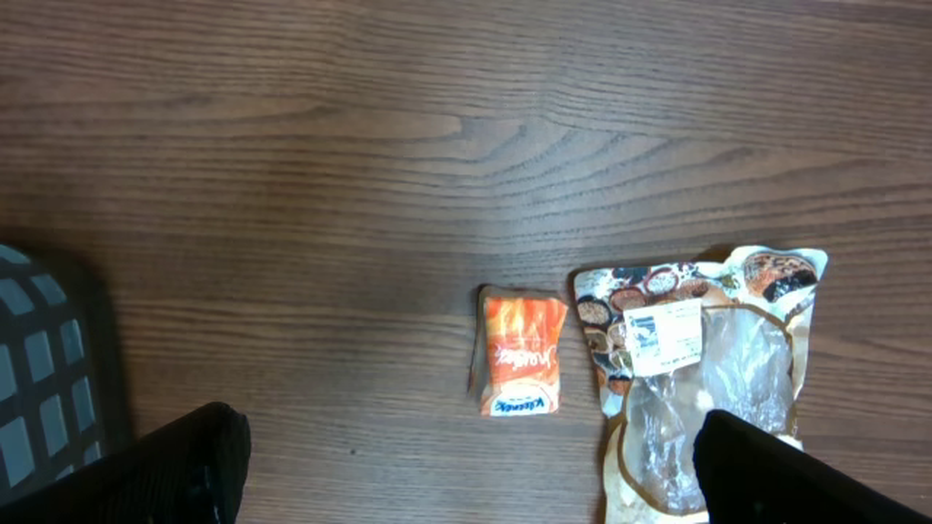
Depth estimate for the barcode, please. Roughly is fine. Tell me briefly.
The camera depth at the barcode is 285 millimeters.
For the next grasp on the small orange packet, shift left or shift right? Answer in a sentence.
Relative to the gripper, the small orange packet is on the right.
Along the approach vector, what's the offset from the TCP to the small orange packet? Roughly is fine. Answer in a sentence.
Measured along the approach axis, the fingertips are short of the small orange packet by 165 millimeters.
